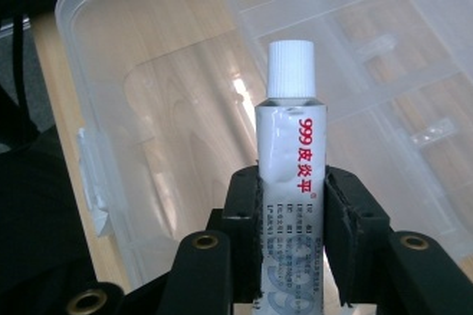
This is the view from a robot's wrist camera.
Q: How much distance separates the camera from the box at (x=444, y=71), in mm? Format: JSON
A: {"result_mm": 339}
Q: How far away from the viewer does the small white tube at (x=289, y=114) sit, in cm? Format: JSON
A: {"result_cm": 9.0}
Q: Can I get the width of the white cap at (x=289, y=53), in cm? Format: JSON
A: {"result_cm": 1.4}
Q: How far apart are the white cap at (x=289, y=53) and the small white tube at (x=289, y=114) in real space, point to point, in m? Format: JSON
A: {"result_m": 0.019}
